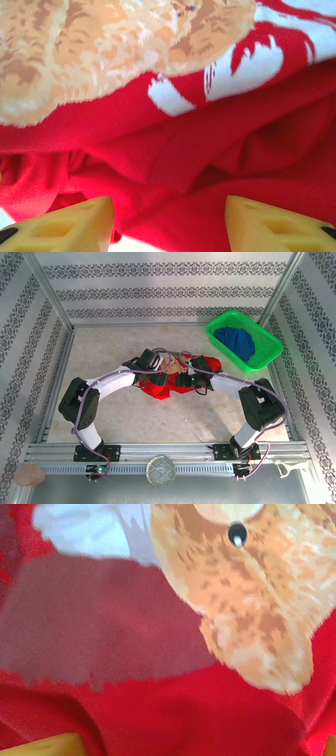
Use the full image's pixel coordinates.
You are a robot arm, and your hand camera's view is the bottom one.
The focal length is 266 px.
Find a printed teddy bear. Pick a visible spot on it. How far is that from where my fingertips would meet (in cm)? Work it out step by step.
Where the fingertips would meet: at (206, 747), depth ~ 9.4 cm
Printed teddy bear: at (262, 589), depth ~ 10.8 cm
Forward = object depth - fingertip depth = 10.8 - 9.4 = 1.4 cm
Right of the fingertips ~ 2.3 cm
Down from the fingertips ~ -6.0 cm
Straight-line distance = sqrt(forward**2 + right**2 + down**2) = sqrt(1.4**2 + 2.3**2 + (-6.0)**2) = 6.6 cm
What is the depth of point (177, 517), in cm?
11.0
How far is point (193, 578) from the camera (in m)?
0.107
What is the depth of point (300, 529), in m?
0.131
